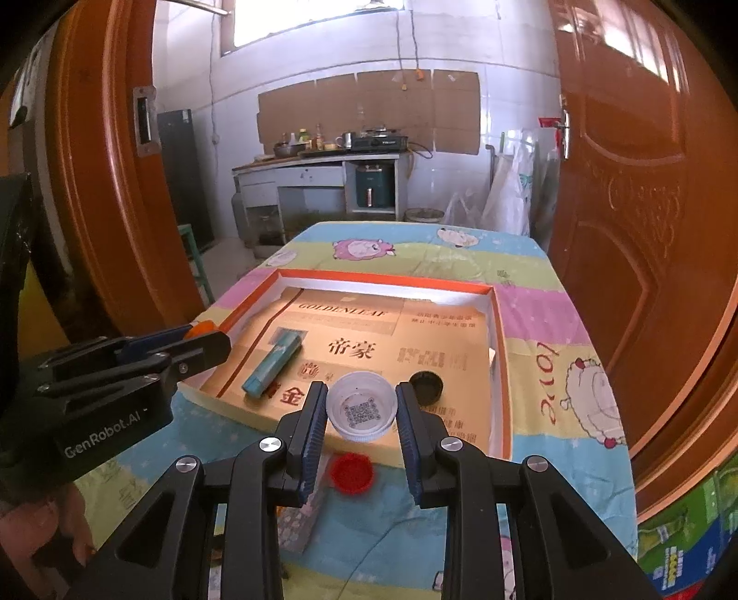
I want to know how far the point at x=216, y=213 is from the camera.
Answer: 2.551 m, roughly.
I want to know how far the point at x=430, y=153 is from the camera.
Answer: 1.765 m, roughly.
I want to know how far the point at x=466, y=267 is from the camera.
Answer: 0.442 m, roughly.
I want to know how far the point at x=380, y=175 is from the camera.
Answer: 1.633 m, roughly.
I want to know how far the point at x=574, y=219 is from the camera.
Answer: 0.694 m, roughly.
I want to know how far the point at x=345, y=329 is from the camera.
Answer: 0.316 m, roughly.
